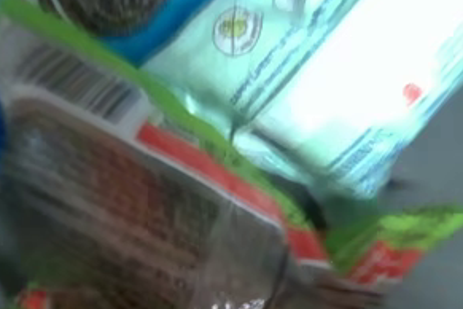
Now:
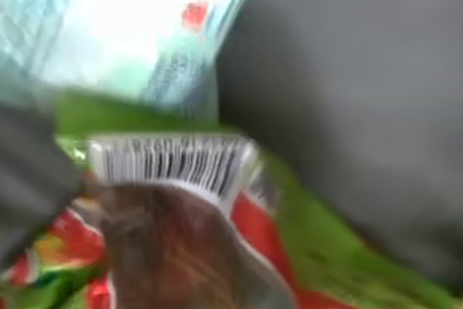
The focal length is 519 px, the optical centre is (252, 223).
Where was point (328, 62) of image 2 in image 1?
out of view
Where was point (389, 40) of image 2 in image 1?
out of view
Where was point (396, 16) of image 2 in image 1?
out of view
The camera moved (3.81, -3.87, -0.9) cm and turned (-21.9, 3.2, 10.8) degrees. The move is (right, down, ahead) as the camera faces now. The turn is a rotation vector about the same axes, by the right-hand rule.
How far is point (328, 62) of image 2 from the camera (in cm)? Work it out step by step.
Match in image 1: out of view, so can't triangulate
Depth ≈ 16.1 cm
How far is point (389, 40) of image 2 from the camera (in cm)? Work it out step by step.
Match in image 1: out of view, so can't triangulate
Depth ≈ 16.0 cm
